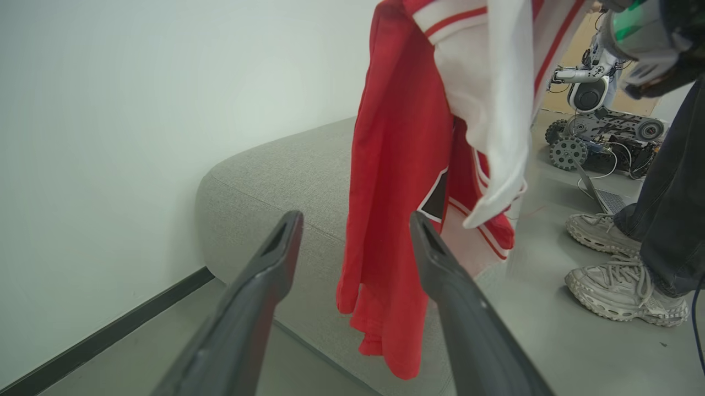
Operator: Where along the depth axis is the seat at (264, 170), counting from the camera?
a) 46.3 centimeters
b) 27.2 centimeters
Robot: a
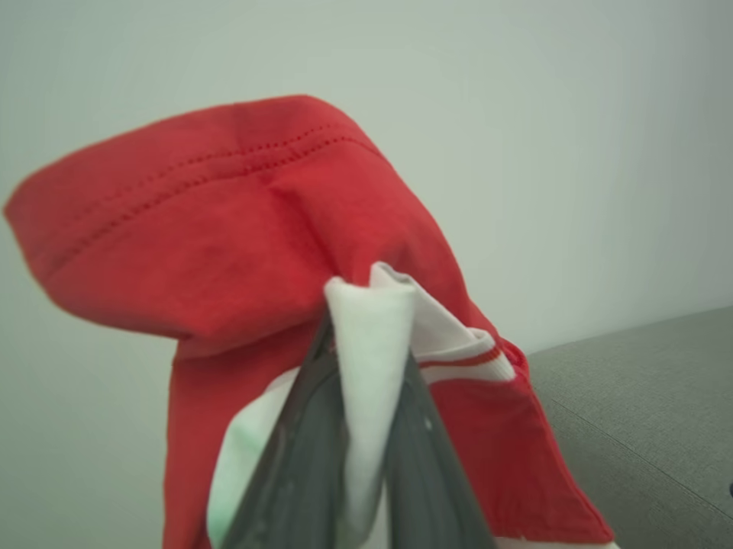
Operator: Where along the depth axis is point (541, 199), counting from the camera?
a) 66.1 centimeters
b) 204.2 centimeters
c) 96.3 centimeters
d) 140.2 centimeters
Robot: a
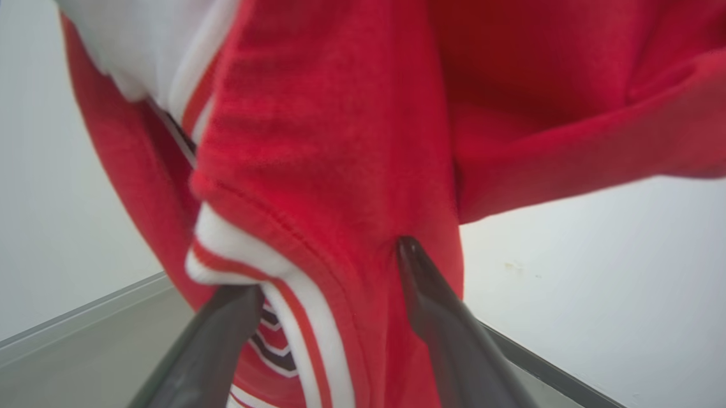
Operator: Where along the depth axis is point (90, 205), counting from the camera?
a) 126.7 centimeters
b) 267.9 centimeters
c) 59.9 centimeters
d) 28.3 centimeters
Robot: c
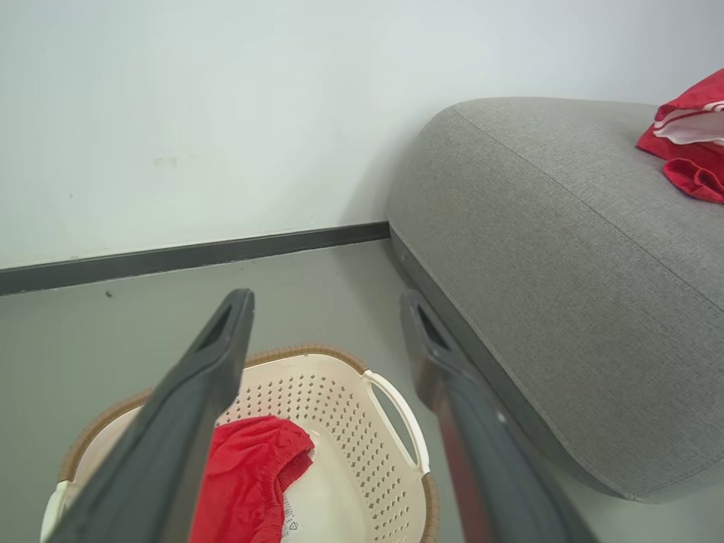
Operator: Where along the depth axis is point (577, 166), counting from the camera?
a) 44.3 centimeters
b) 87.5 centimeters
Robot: a
